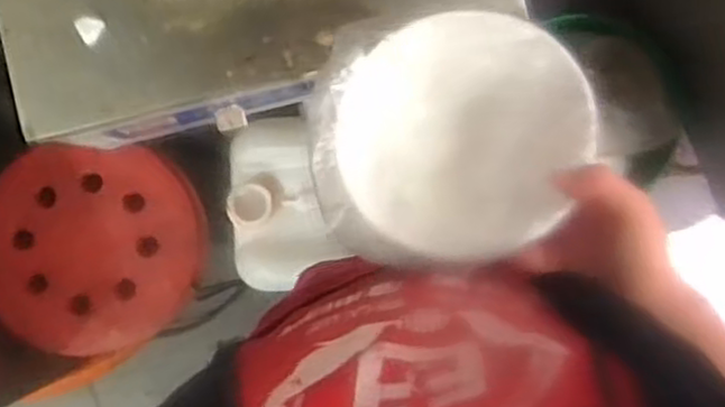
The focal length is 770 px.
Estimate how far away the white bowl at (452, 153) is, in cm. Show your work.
Edge pixels: (307, 125), (600, 125)
Real span ≈ 19.3 cm
Span in pixels = 600 - 307 = 293 px
Distance = focal length · real span / span in pixels = 770 · 19.3 / 293 = 50.7 cm
